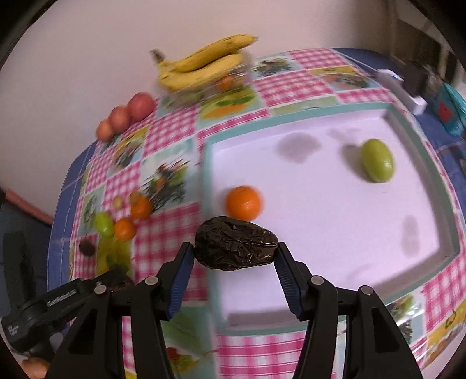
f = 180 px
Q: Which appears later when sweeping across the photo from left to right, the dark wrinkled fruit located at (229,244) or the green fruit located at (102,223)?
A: the dark wrinkled fruit
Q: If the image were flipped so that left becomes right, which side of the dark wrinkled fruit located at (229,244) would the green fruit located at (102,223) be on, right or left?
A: right
